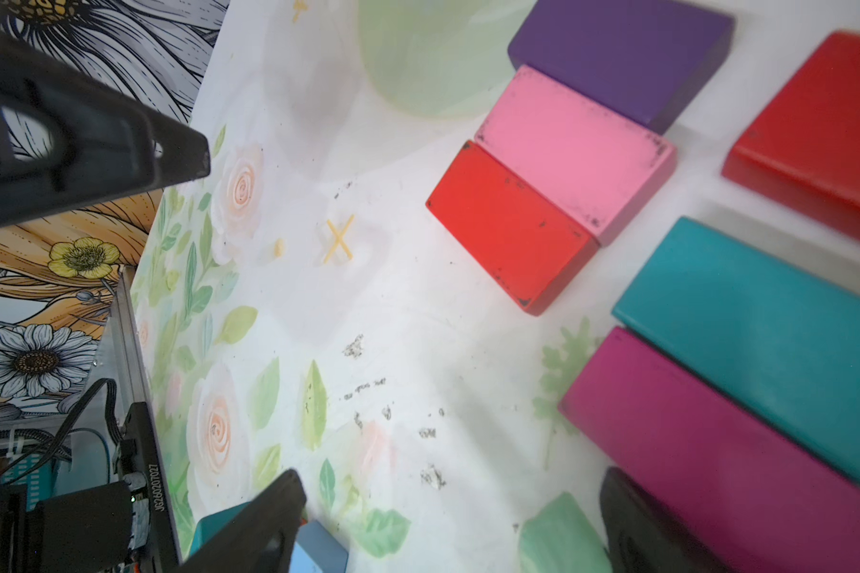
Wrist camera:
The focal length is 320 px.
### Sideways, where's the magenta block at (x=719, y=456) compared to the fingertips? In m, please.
Roughly 0.062 metres to the right for the magenta block at (x=719, y=456).

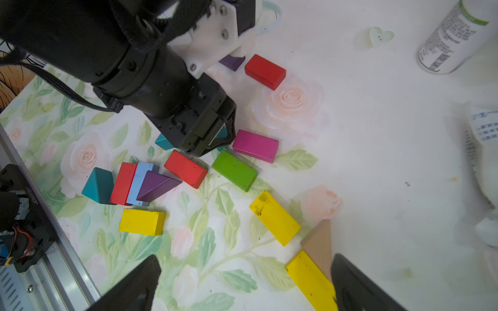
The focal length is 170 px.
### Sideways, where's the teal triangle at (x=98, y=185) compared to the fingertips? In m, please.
Roughly 0.217 metres to the left for the teal triangle at (x=98, y=185).

